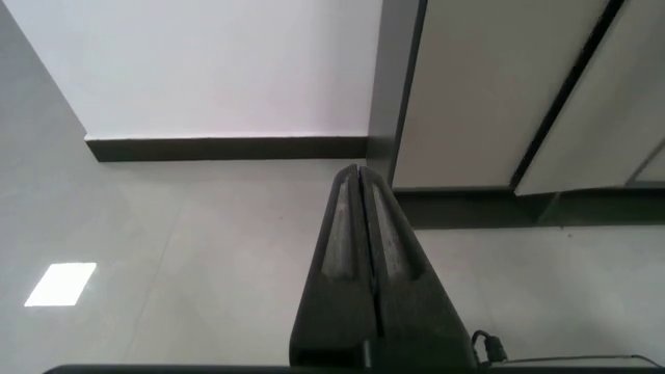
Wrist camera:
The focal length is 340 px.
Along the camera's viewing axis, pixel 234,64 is 27.4 in out.
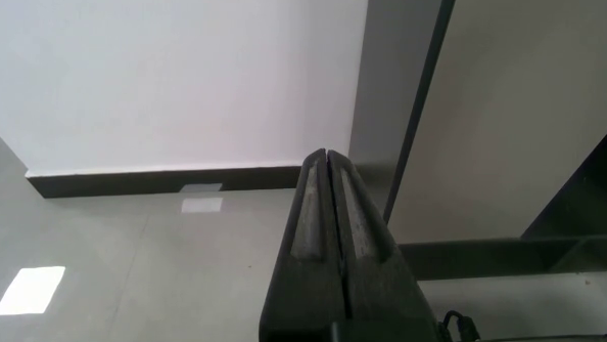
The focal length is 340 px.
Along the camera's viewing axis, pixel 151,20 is 19.1 in out.
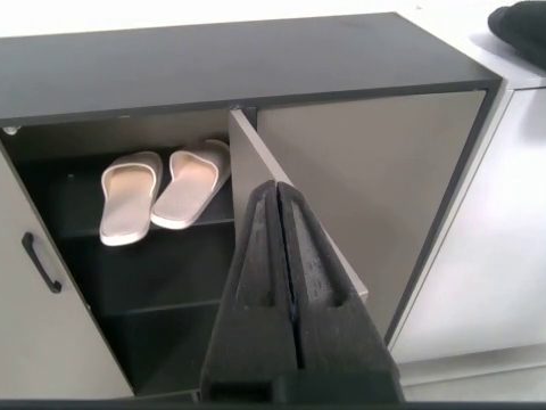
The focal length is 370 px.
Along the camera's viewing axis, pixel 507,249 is 21.6 in out.
